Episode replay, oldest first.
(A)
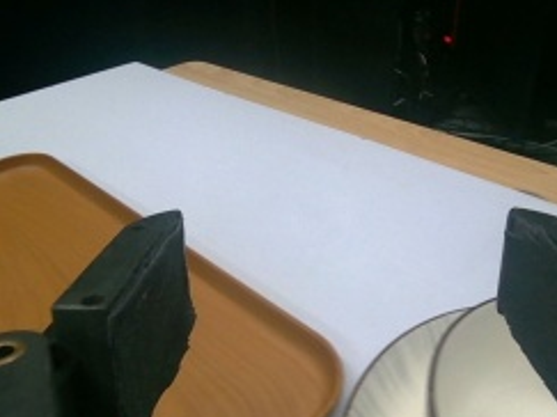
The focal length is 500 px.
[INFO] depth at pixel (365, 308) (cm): 29.4
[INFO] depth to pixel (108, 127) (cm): 53.1
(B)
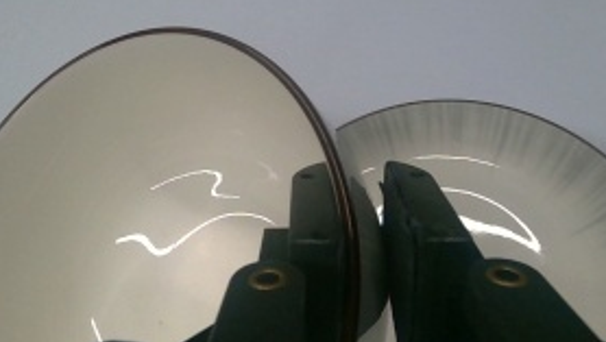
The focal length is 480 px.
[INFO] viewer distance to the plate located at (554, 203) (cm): 20.6
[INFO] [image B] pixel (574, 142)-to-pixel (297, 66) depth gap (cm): 9.8
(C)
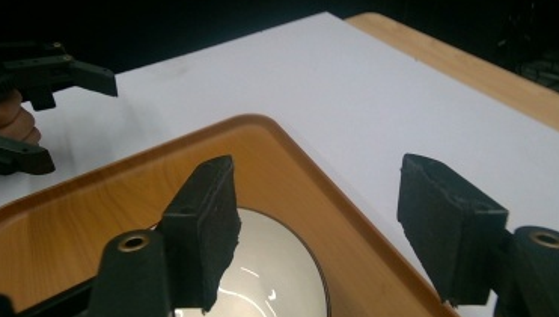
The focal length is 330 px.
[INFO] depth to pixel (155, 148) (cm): 31.1
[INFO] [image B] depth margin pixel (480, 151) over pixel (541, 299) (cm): 16.3
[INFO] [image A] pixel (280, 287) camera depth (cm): 31.3
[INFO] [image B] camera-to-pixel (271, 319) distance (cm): 6.1
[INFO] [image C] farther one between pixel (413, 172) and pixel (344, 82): pixel (344, 82)
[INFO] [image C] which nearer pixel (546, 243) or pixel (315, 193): pixel (546, 243)
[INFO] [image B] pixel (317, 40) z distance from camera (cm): 30.6
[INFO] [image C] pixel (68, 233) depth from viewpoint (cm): 26.2
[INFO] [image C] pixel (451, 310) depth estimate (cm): 18.9
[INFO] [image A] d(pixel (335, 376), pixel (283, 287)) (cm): 8.4
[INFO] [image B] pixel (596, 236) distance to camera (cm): 19.5
